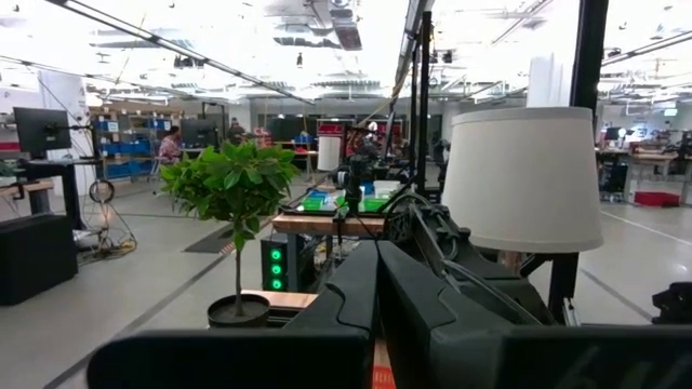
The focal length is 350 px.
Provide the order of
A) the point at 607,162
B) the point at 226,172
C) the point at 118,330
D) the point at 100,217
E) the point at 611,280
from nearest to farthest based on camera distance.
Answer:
1. the point at 226,172
2. the point at 118,330
3. the point at 611,280
4. the point at 100,217
5. the point at 607,162

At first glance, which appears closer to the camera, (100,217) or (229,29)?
(100,217)

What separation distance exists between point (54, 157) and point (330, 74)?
12.339ft

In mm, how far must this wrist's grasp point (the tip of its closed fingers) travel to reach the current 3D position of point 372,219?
1773

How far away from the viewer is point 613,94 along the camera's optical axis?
5382 mm

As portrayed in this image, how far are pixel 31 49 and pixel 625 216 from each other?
8.514m

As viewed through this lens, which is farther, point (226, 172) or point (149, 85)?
point (149, 85)

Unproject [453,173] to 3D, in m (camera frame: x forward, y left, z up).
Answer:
(0.591, -0.178, 0.041)

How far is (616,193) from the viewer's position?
5.811 meters

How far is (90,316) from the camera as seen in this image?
251.1cm

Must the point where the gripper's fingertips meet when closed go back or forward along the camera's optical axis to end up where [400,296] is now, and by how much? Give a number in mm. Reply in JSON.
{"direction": "back", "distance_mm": 34}

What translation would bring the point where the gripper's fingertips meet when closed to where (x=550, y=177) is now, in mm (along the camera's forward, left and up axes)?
(380, -275, 47)

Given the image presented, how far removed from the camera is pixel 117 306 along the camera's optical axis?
104.49 inches

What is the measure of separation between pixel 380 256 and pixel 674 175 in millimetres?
7435

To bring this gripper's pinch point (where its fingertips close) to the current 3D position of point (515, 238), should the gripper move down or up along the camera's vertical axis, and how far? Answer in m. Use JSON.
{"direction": "down", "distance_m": 0.040}

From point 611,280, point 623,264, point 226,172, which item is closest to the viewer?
point 226,172

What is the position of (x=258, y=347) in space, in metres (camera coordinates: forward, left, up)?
(0.034, 0.009, -0.015)

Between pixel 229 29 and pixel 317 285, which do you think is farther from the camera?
pixel 229 29

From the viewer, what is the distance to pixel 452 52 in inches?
203.08

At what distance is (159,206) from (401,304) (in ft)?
21.200

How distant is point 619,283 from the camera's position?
299.3 centimetres

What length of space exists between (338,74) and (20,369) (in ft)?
16.297

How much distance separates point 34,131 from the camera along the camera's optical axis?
3449mm

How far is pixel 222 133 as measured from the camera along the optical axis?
19.275 feet

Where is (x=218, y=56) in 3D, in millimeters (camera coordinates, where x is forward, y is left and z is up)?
(5490, 2039, 2221)

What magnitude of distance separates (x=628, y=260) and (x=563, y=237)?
12.979 ft

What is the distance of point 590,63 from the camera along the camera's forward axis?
61.6 centimetres
